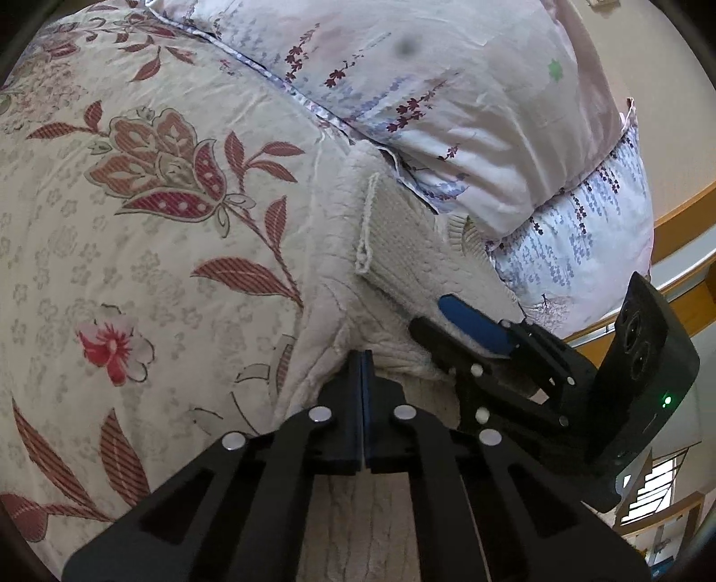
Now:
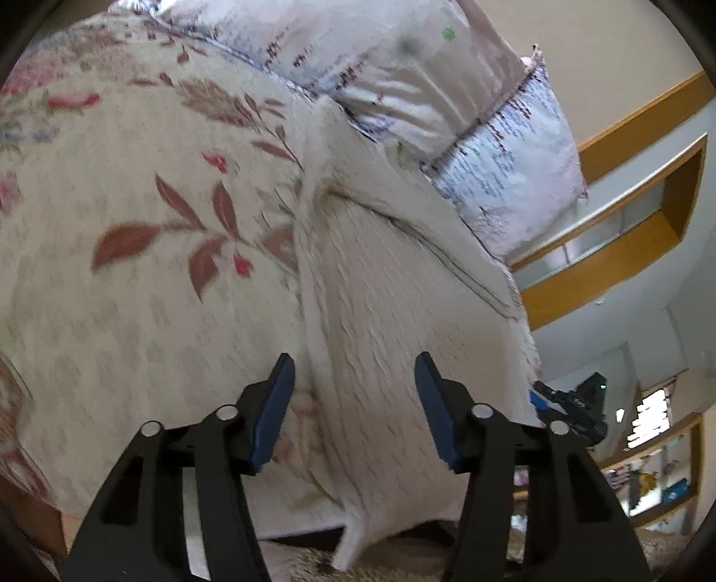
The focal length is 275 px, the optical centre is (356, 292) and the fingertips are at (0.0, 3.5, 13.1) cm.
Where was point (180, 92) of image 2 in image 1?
[100, 145]
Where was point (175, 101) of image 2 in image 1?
[80, 170]
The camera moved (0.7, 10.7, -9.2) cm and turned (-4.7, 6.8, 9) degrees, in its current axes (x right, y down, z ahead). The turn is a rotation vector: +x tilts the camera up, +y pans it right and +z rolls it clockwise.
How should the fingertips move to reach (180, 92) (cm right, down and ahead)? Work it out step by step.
Same point in image 1: (100, 145)
Lens distortion: too large to triangulate
Depth by eye ≈ 14.0 cm
Right of the camera ≈ -14.0 cm
Down from the camera ≈ -15.9 cm
Offset = (right, down, depth) - fingertips = (-14.0, -15.9, 14.0) - (0.0, 3.5, 13.1) = (-14.0, -19.4, 0.9) cm
Between the fingers? no
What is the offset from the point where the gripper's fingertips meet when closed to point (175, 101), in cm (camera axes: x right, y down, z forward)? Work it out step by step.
Same point in image 1: (80, 170)
Lens distortion: too large to triangulate
Depth by eye ≈ 13.4 cm
Right of the camera ≈ -13.5 cm
Down from the camera ≈ -14.3 cm
Offset = (right, down, depth) - fingertips = (-13.5, -14.3, 13.4) - (0.0, 3.5, 13.1) = (-13.5, -17.8, 0.3) cm
Between the fingers? no
